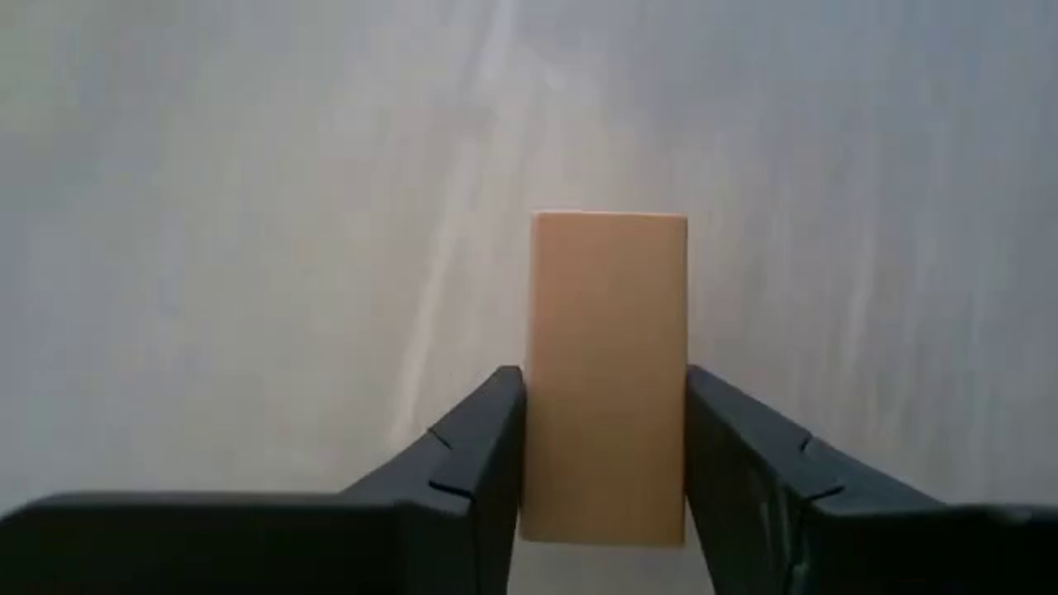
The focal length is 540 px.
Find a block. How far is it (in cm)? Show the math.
Pixel: (607, 270)
Edge pixels: (602, 542), (609, 213)
Size in the image = sqrt((609 - 602)^2 + (542 - 213)^2) = 329 px
Actual size ≈ 6.0 cm
Depth = focal length * actual size / size in the image = 540 * 6.0 / 329 = 9.8 cm
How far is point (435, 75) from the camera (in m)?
0.149
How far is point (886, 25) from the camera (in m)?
0.148
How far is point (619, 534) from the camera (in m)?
0.093
